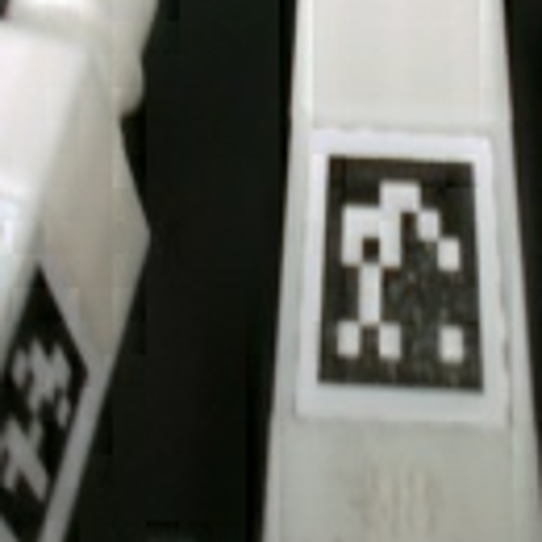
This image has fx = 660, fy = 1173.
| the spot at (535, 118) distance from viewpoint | 5.1 inches |
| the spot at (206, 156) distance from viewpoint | 5.5 inches |
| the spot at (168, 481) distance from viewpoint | 4.7 inches |
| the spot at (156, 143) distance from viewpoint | 5.6 inches |
